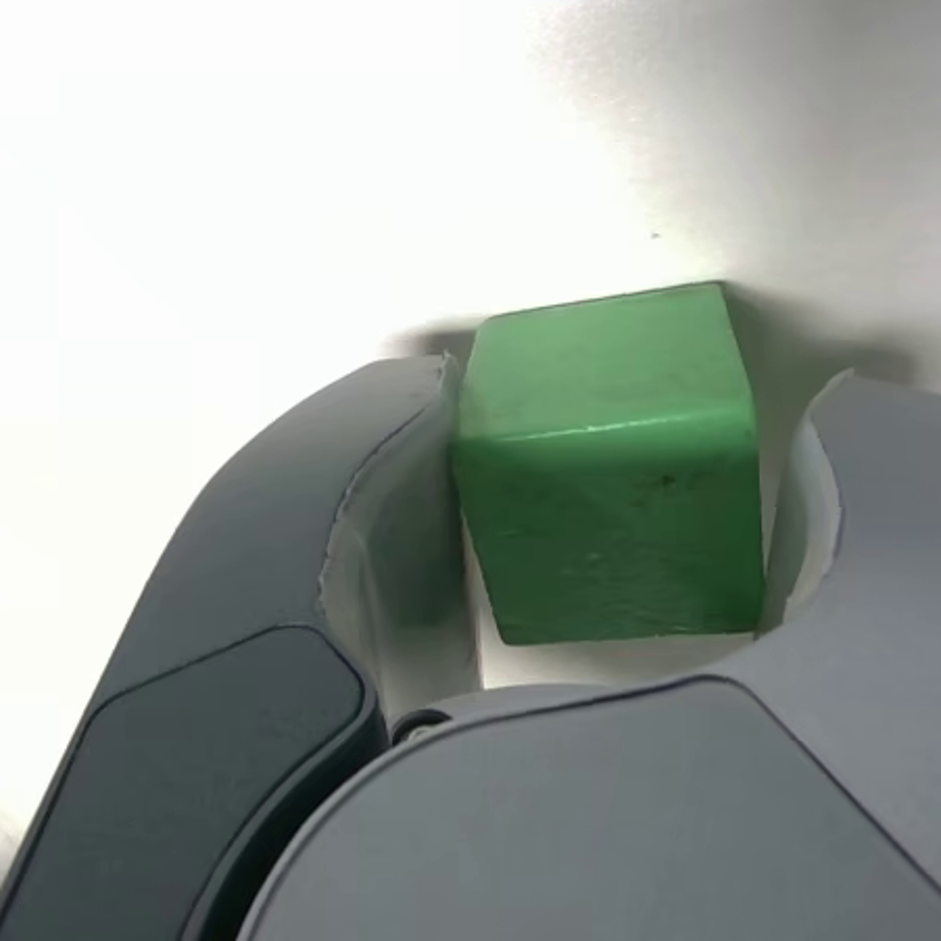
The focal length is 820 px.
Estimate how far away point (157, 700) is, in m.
0.069
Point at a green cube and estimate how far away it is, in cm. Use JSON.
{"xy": [612, 462], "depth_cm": 10.6}
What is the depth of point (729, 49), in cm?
11.5
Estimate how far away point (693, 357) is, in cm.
11.3
